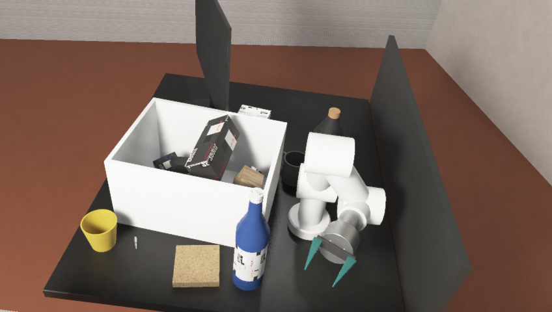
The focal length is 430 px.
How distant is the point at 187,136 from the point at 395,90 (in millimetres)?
704

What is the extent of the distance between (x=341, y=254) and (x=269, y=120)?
471 mm

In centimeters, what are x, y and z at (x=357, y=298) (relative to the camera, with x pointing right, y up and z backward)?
(20.3, -35.5, -106.1)

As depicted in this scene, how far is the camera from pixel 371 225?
1.25 metres

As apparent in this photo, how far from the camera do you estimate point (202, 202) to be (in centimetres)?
105.3

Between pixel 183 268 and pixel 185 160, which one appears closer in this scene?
pixel 183 268

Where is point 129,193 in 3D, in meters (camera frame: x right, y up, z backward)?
(-0.371, -0.095, -1.080)

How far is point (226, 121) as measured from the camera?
3.787ft

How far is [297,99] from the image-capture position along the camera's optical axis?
1.75 metres

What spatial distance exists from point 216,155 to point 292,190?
1.135ft

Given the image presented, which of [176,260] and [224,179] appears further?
[224,179]

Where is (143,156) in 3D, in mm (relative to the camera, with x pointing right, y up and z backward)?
(-383, -3, -1238)

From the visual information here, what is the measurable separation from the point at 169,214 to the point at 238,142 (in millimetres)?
312

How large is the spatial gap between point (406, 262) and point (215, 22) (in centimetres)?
84.7

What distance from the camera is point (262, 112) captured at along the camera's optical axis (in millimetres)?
1343

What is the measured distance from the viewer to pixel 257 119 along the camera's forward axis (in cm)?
122.4

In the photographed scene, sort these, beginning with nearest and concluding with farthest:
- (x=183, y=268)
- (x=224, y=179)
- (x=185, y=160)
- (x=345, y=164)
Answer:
(x=345, y=164)
(x=183, y=268)
(x=185, y=160)
(x=224, y=179)

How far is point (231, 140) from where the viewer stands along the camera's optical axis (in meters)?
1.16

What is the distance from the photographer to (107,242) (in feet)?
3.50

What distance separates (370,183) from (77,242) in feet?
2.89

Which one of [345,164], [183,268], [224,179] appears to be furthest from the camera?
[224,179]

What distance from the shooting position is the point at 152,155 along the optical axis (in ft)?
4.30
